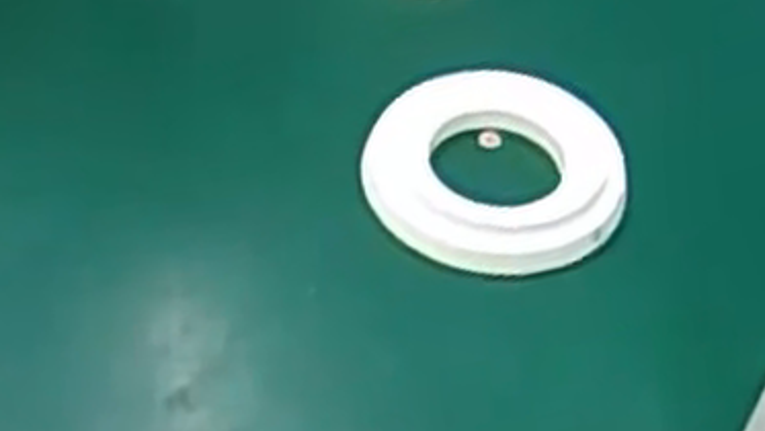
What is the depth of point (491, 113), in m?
0.441
